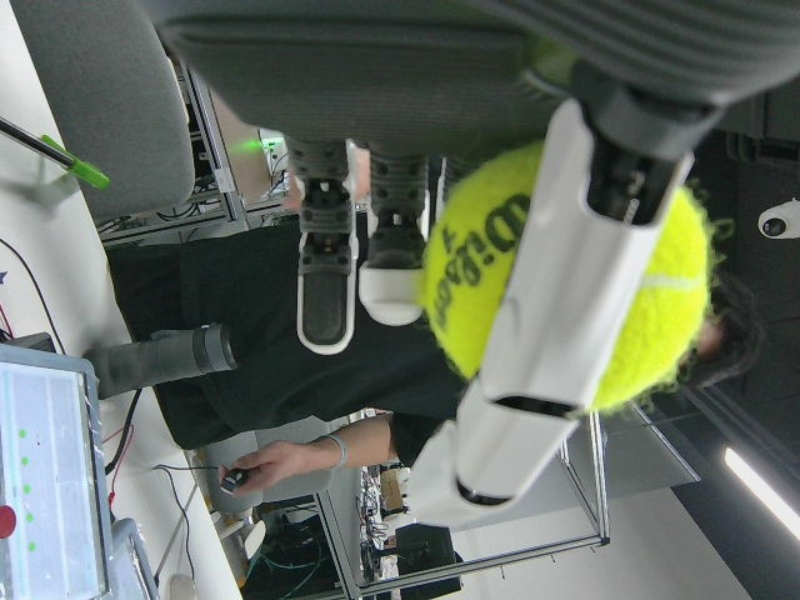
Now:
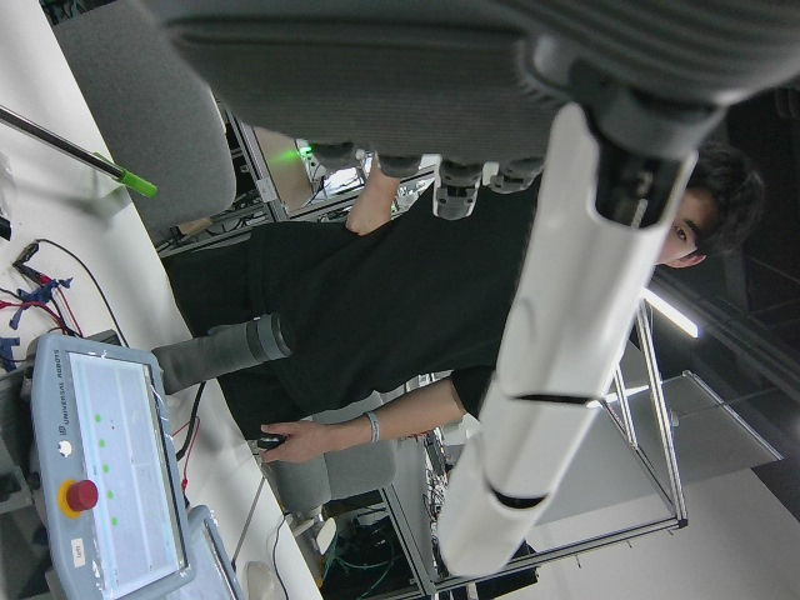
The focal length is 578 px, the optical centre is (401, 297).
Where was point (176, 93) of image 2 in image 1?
[139, 77]
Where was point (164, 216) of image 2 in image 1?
[113, 206]
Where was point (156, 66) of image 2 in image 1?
[120, 47]
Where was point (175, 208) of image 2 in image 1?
[127, 197]
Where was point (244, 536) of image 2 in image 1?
[170, 548]
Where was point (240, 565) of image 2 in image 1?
[163, 579]
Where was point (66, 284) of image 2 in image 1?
[0, 279]
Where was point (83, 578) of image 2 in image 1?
out of view
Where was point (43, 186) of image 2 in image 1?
out of view
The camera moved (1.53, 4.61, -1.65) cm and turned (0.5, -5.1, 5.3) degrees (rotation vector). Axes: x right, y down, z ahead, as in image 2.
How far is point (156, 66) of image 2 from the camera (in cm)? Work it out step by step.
Same point in image 1: (120, 47)
Lens distortion: small
Corrected for the turn = (120, 47) rotated by (-0.5, 5.1, -5.3) degrees = (162, 86)
Shift in y = 86 - 66 = 20 px
Pixels from centre = 86 - 297 = -211 px
Depth = (focal length * move down - pixels from centre * move ahead) / shift = (578 * 4.61 - (-211) * (-1.65)) / 20 = (2664.58 - 348.15) / 20 = 2316.43 / 20 = 115.8 cm
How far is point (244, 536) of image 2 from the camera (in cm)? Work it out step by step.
Same point in image 1: (170, 548)
Lens distortion: small
Corrected for the turn = (170, 548) rotated by (-0.5, 5.1, -5.3) degrees = (250, 564)
Shift in y = 564 - 536 = 28 px
Pixels from centre = 564 - 297 = 267 px
Depth = (focal length * move down - pixels from centre * move ahead) / shift = (578 * 4.61 - 267 * (-1.65)) / 28 = (2664.58 - (-440.55)) / 28 = 3105.13 / 28 = 110.9 cm
